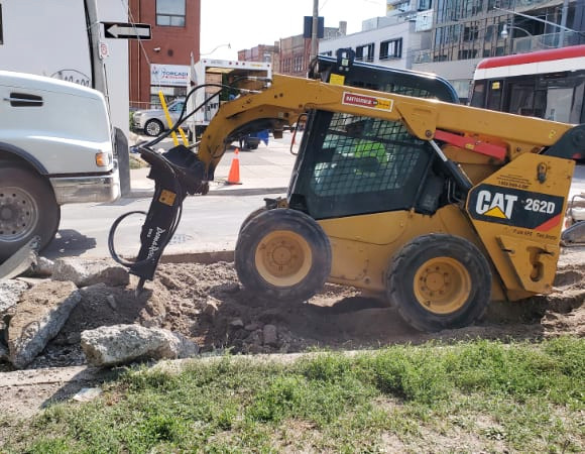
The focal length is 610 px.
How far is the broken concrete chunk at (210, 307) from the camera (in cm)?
550.0
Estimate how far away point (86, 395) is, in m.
3.604
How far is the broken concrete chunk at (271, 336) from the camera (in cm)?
493.0
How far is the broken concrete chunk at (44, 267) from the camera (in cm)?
593.4
